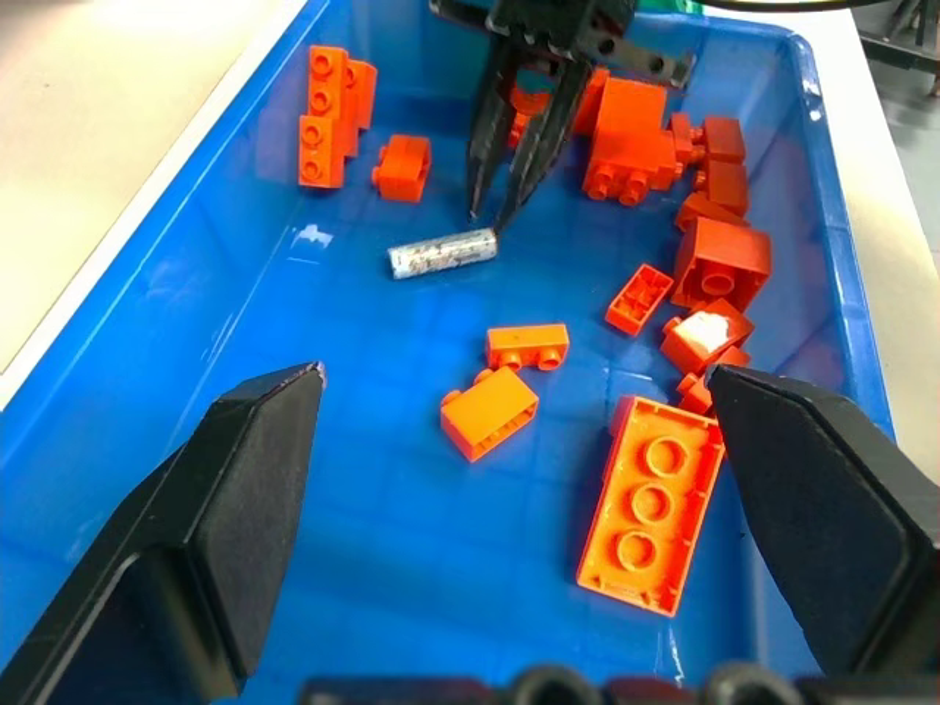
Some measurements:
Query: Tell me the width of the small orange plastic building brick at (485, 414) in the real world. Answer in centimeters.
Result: around 2.2 centimeters
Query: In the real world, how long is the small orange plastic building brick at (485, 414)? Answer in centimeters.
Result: around 3.1 centimeters
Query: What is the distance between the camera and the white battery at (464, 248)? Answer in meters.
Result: around 0.241 meters
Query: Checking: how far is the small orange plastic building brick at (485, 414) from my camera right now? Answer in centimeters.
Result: around 19.7 centimeters
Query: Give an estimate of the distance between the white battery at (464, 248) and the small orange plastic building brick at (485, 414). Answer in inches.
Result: around 3.1 inches
